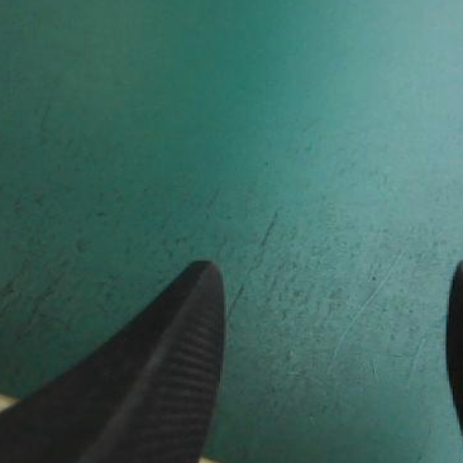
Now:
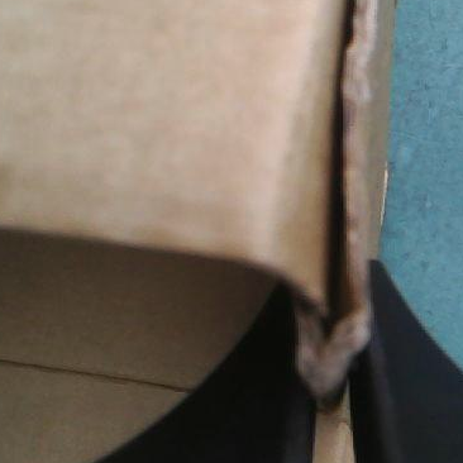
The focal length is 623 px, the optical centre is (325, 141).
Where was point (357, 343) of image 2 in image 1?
moved
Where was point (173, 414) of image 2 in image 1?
on the gripper
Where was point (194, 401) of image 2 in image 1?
on the gripper
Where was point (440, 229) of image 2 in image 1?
out of view
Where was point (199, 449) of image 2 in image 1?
on the gripper
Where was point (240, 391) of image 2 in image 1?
on the gripper
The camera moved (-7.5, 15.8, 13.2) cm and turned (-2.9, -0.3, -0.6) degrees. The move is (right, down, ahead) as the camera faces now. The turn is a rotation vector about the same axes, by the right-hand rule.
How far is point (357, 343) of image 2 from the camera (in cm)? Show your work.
In image 1: it moved, so can't triangulate
Depth by eye ≈ 8.8 cm
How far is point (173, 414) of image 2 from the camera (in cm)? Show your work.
In image 1: it moves with the camera, so can't triangulate
Depth by eye ≈ 7.0 cm
